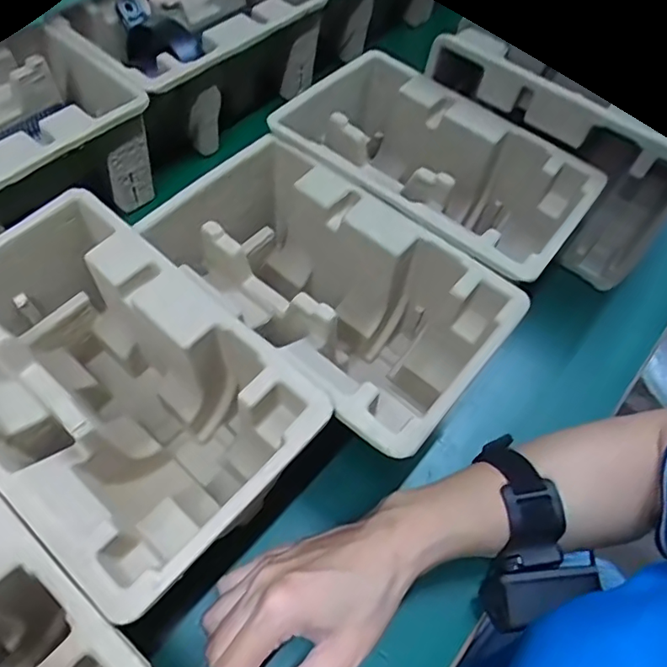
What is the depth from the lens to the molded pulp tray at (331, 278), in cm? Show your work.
Opposite edges: (202, 177), (468, 385)
True span across the view ≈ 23.7 cm
Apparent span = √((468 - 202)² + (385 - 177)²) = 338 px
Focal length ≈ 550 px
Depth = focal length × true span / apparent span = 550 × 23.7 / 338 = 38.6 cm
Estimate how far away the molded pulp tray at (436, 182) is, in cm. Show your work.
Opposite edges: (312, 85), (567, 238)
True span across the view ≈ 23.9 cm
Apparent span = √((567 - 312)² + (238 - 85)²) = 297 px
Depth = focal length × true span / apparent span = 550 × 23.9 / 297 = 44.3 cm
